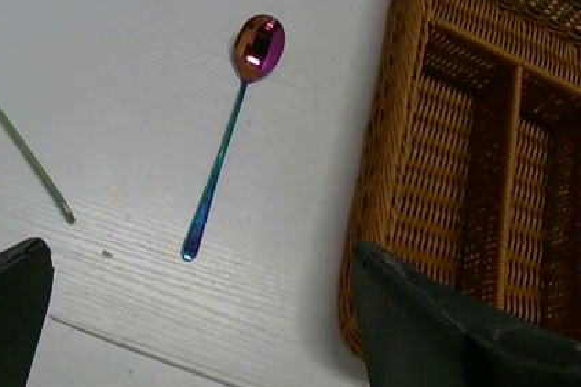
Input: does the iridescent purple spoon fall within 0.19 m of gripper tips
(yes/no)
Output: no
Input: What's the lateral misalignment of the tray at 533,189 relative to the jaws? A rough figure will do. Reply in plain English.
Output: The side-to-side move that centers the gripper on the tray is 0.29 m right.
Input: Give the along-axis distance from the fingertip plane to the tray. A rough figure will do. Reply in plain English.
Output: Projected onto the approach axis, the distance from the fingertips to the tray comes to 0.23 m.
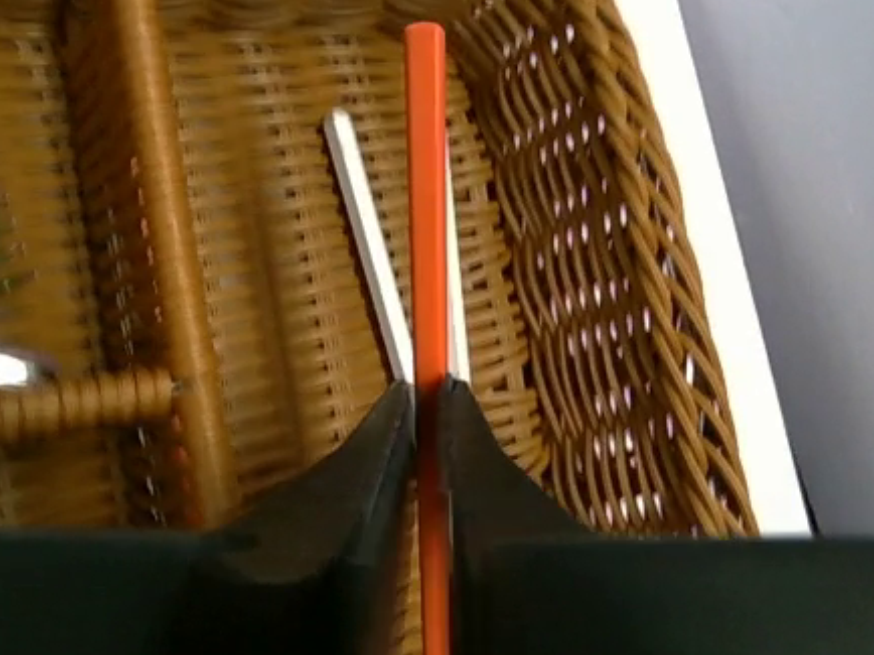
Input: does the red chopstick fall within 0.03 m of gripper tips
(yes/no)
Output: no
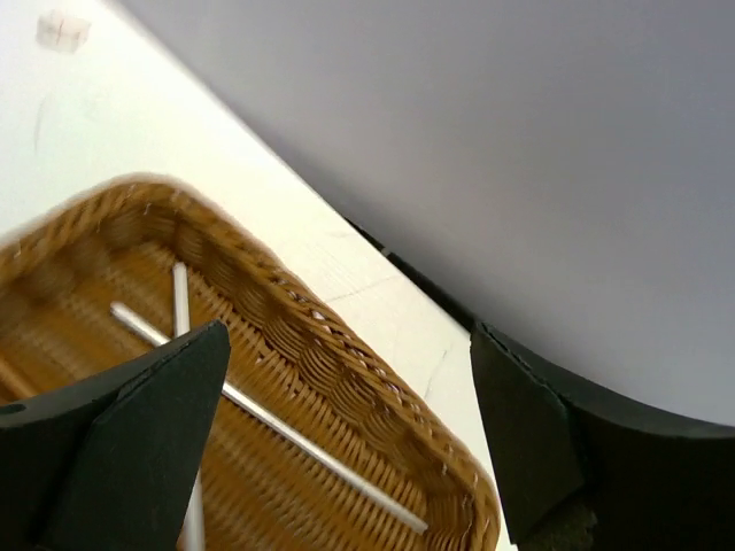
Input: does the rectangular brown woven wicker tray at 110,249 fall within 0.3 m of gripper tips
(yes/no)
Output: yes
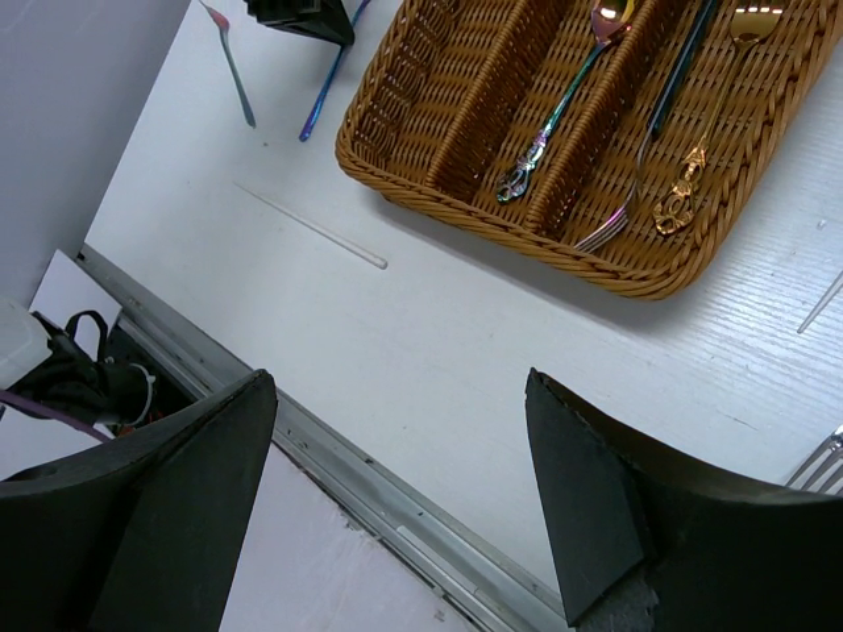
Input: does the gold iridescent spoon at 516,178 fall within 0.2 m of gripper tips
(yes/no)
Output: no
